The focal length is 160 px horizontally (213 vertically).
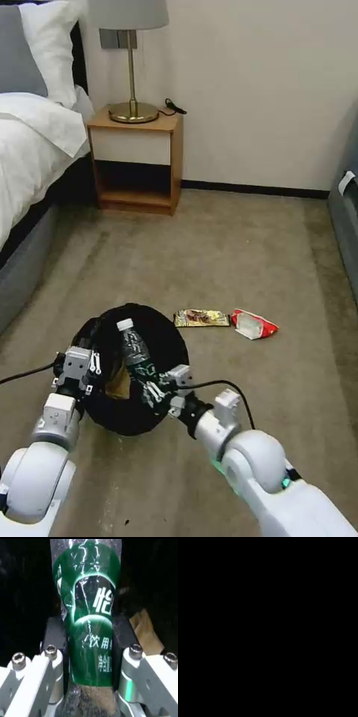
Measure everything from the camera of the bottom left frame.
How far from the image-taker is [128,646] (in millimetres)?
92

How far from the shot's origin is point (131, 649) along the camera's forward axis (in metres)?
0.087

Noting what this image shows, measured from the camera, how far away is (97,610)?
97mm

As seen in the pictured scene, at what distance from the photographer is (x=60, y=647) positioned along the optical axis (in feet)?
0.293
